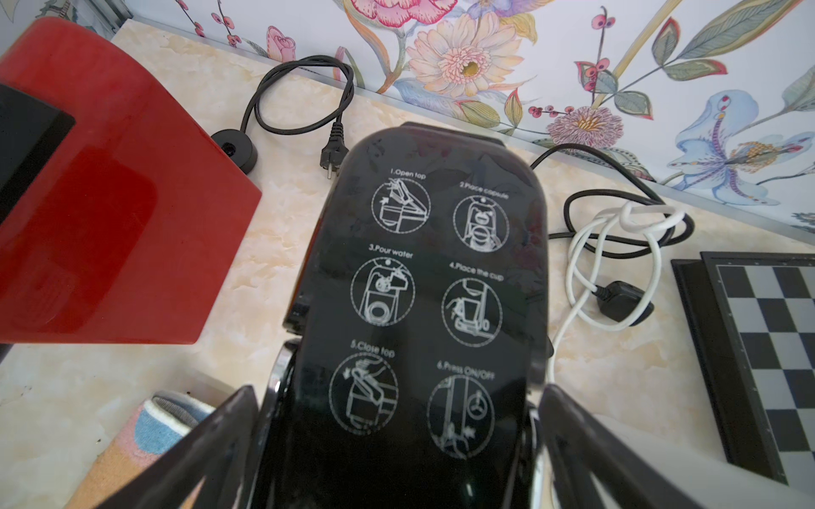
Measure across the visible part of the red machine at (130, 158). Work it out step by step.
True size ≈ 20.1 cm
Edge pixels: (130, 57), (130, 342)
Size in pixels = 342 − 57 = 285 px
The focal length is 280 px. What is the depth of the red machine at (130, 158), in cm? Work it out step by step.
Depth = focal length × true size ÷ size in pixels = 280 × 20.1 ÷ 285 = 19.7 cm
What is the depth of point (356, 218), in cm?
10.3
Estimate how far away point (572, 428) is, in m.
0.079
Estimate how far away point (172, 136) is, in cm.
22.5
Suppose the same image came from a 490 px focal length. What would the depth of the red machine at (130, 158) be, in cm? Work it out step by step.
Depth = focal length × true size ÷ size in pixels = 490 × 20.1 ÷ 285 = 34.6 cm
